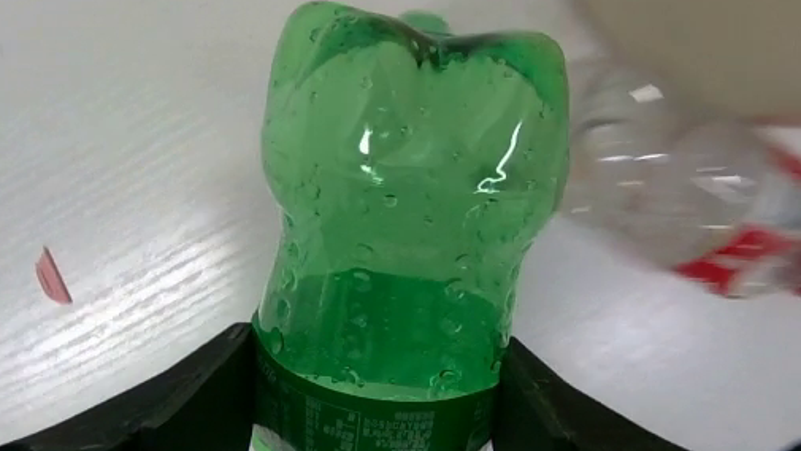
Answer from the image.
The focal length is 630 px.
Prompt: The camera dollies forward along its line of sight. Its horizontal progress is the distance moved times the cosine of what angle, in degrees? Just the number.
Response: 80

